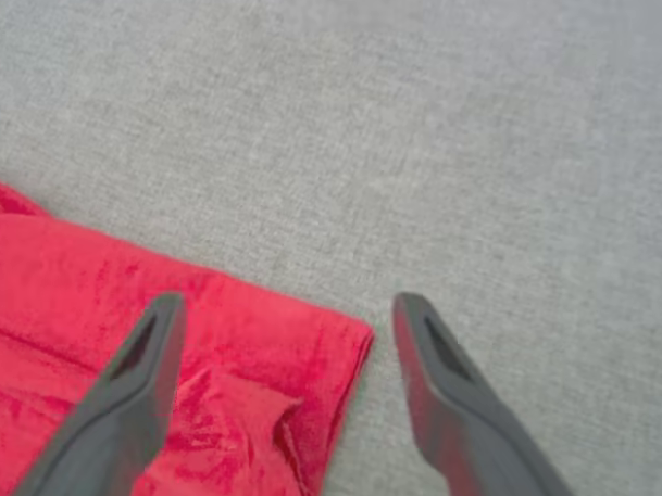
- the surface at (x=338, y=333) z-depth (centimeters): 19.0
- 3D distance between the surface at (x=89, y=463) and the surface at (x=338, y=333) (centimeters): 12.7
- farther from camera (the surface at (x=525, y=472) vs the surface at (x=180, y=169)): surface at (x=180, y=169)
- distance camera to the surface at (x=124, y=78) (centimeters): 23.9
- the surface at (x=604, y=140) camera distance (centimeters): 22.8
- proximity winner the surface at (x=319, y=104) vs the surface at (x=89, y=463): surface at (x=89, y=463)
